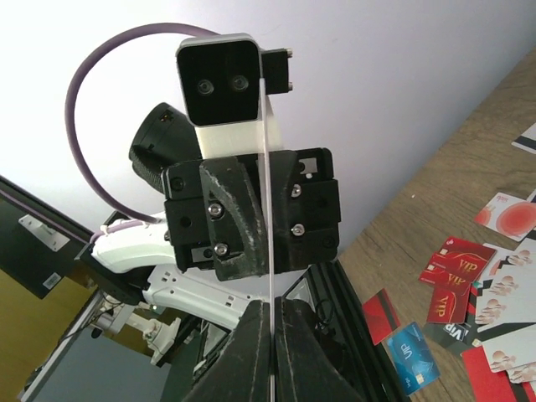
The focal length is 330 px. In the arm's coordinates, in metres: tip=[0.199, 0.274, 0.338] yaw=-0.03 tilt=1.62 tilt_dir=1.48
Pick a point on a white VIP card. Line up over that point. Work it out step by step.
White VIP card: at (508, 351)
Spot straight below the gripper: (271, 318)
Gap right in the image ≈ 0.008 m
Gap up in the image ≈ 0.188 m, ignoring height (the point only appears below the landing spot because of the viewpoint)
Image right, in the arm's axes = (cos(yaw), sin(yaw)) = (cos(-0.03), sin(-0.03)) = (1.000, -0.030)
Image up, in the arm's axes = (-sin(yaw), cos(yaw)) = (0.030, 1.000)
Move = gap right × image right + gap up × image up = 0.008 × (1.000, -0.030) + 0.188 × (0.030, 1.000) = (0.014, 0.188) m
New position = tip + move = (0.199, 0.274) + (0.014, 0.188) = (0.213, 0.462) m
Length of the move = √(0.014² + 0.188²) = 0.189 m
Lined up to begin with (within 0.02 m)? 0.189 ≥ 0.02, so no
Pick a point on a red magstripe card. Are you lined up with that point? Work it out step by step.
Red magstripe card: at (492, 387)
Spot straight below the gripper: (271, 318)
Gap right in the image ≈ -0.028 m, ignoring height (the point only appears right of the landing spot because of the viewpoint)
Gap up in the image ≈ 0.170 m, ignoring height (the point only appears below the landing spot because of the viewpoint)
Image right, in the arm's axes = (cos(yaw), sin(yaw)) = (cos(-0.03), sin(-0.03)) = (1.000, -0.030)
Image up, in the arm's axes = (-sin(yaw), cos(yaw)) = (0.030, 1.000)
Move = gap right × image right + gap up × image up = -0.028 × (1.000, -0.030) + 0.170 × (0.030, 1.000) = (-0.023, 0.171) m
New position = tip + move = (0.199, 0.274) + (-0.023, 0.171) = (0.176, 0.445) m
Length of the move = √((-0.023)² + 0.171²) = 0.173 m
Lined up (within 0.02 m)? 0.173 ≥ 0.02, so no
